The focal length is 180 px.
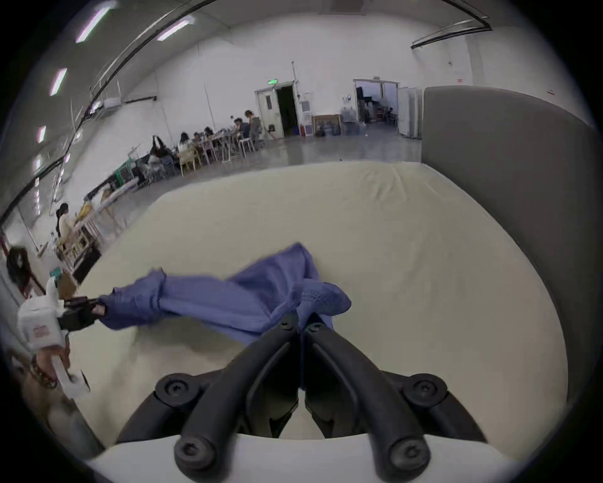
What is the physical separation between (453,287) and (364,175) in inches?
25.95

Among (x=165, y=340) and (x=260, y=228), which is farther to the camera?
(x=260, y=228)

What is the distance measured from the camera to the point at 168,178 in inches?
189.29

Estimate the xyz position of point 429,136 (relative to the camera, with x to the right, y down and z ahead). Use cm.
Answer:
(76.1, -62.7, 76.1)

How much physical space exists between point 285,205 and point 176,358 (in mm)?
572

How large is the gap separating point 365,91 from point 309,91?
7.405 ft

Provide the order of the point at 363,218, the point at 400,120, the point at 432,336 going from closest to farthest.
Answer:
the point at 432,336 < the point at 363,218 < the point at 400,120

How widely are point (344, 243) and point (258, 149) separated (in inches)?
216.00

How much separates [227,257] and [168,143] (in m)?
9.407

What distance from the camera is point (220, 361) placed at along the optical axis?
0.251 metres

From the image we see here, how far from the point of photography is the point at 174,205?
903 millimetres

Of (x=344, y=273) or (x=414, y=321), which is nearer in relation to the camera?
(x=414, y=321)

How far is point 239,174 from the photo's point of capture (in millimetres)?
1089

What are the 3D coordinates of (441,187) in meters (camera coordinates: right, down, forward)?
(0.639, -0.248, 0.630)

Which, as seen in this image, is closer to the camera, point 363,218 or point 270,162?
point 363,218

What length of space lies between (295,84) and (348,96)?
1951 millimetres

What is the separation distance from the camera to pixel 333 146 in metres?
3.957

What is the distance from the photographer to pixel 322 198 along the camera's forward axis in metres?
0.652

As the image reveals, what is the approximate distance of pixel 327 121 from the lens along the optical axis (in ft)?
16.971

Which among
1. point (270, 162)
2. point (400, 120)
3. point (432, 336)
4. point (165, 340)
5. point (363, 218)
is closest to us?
point (432, 336)

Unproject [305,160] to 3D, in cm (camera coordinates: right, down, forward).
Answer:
(7.1, -152.3, 311.9)

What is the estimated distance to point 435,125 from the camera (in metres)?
0.662

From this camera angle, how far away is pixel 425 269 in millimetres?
343
